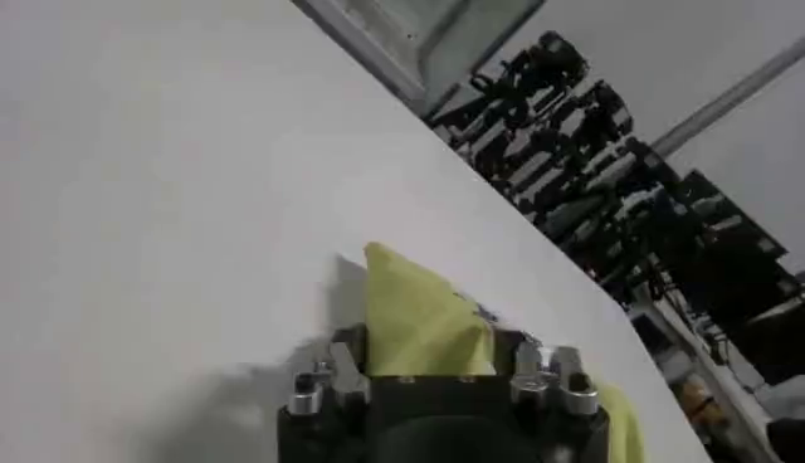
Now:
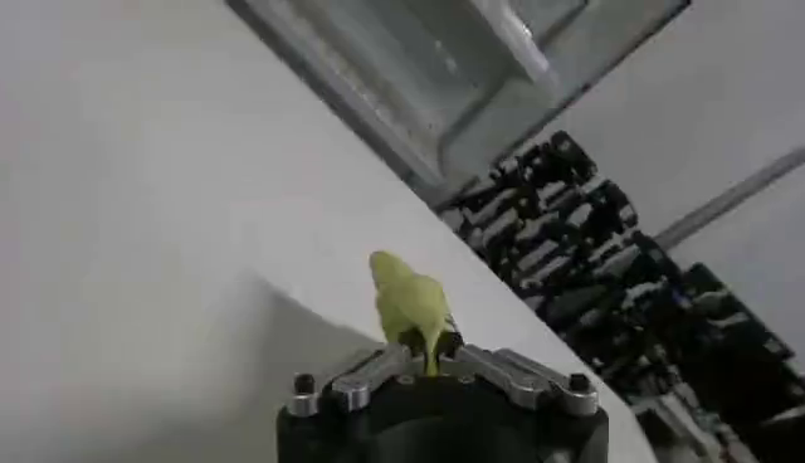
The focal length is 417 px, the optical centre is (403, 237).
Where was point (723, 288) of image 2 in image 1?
[719, 194]
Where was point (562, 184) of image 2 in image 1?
[553, 89]
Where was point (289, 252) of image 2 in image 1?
[223, 128]
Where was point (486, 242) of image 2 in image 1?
[474, 157]
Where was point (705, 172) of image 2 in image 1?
[704, 71]
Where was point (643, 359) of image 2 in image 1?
[636, 268]
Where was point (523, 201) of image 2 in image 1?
[513, 111]
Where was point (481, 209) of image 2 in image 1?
[469, 123]
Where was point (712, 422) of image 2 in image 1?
[702, 324]
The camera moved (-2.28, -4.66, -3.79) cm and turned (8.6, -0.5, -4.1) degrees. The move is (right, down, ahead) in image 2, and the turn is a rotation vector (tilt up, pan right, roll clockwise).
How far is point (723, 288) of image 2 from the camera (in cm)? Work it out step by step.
Match in image 1: (719, 194)
Lens distortion: small
Without the rotation = (719, 194) rotated by (-8.6, 0.5, 4.1) degrees = (725, 280)
Disparity in y = 280 - 288 = -8 px, too small to triangulate
Depth ≈ 170.9 cm
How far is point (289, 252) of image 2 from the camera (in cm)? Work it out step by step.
Match in image 1: (223, 128)
Lens distortion: small
Without the rotation = (223, 128) rotated by (-8.6, 0.5, 4.1) degrees = (238, 181)
Disparity in y = 181 - 252 = -71 px
Pixels from centre = 181 - 237 = -56 px
Depth = (focal length × move down - pixels from centre × move ahead) / disparity = (417 × (-4.66) - (-56) × (-3.79)) / (-71) = (-1943.22 - 212.24) / (-71) = -2155.46 / (-71) = 30.4 cm
